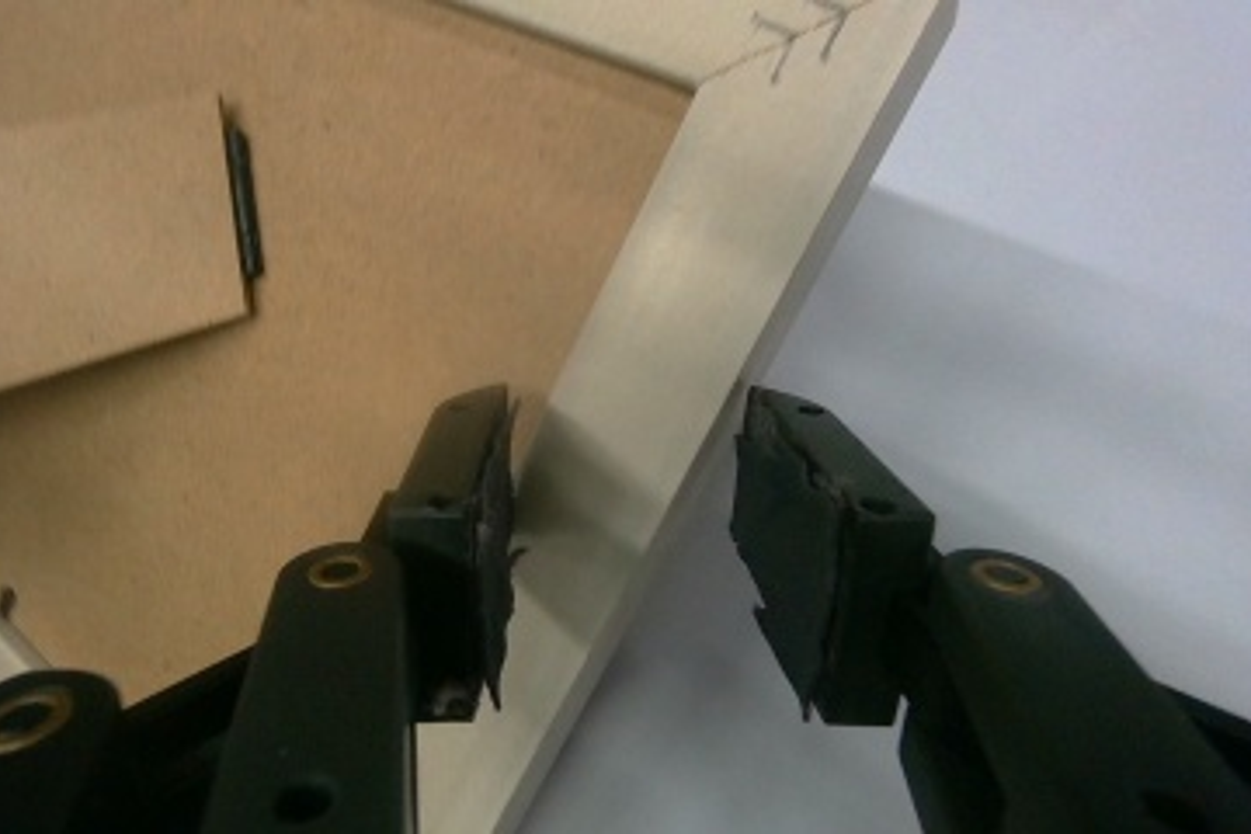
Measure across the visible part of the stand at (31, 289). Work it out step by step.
True size ≈ 4.5 cm
Edge pixels: (5, 130), (46, 377)
Size in the image = √((46 − 5)² + (377 − 130)²) = 250 px
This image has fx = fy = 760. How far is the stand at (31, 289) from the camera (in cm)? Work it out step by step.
Depth = focal length × true size ÷ size in the image = 760 × 4.5 ÷ 250 = 13.7 cm
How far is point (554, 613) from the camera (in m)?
0.115
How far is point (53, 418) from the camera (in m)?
0.165
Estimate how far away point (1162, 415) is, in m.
0.156
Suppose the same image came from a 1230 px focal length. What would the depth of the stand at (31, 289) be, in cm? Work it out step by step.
Depth = focal length × true size ÷ size in the image = 1230 × 4.5 ÷ 250 = 22.1 cm
